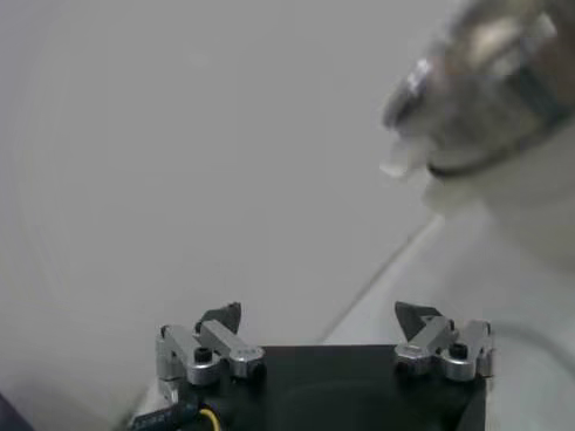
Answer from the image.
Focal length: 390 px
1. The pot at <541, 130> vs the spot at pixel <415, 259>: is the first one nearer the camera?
Yes.
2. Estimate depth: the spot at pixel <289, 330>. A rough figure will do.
73 centimeters.
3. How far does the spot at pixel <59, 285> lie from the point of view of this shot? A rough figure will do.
71 centimeters.
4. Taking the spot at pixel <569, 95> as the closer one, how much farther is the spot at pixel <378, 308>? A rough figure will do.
38 centimeters.
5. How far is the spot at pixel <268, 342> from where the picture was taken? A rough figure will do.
73 centimeters.
